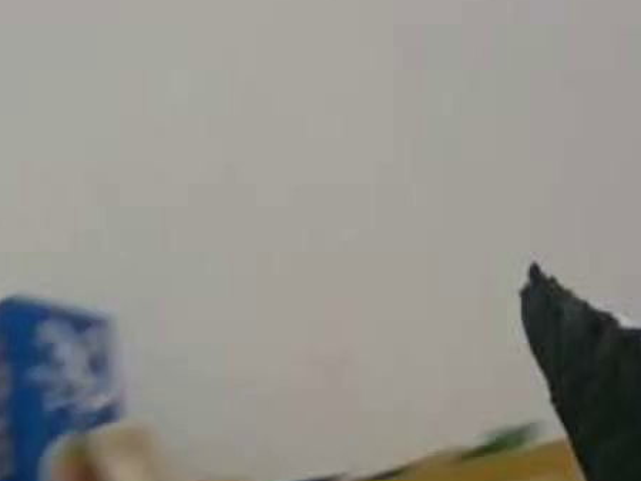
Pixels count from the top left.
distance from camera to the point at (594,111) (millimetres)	1360
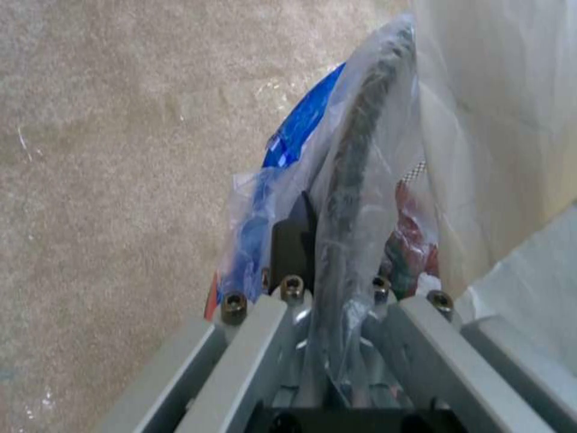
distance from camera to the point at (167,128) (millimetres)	575
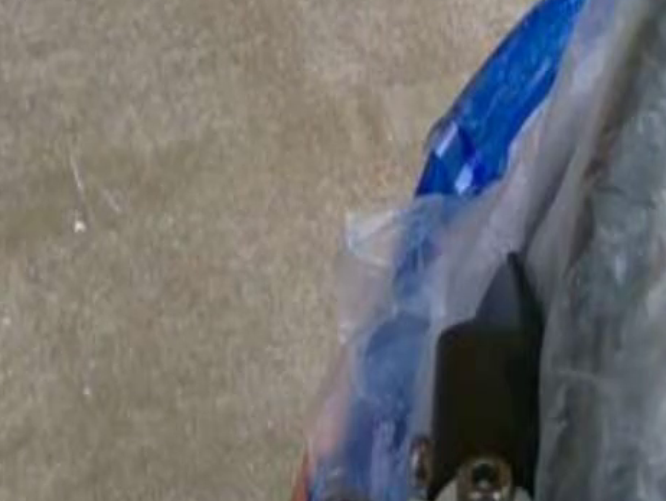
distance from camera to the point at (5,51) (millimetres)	599
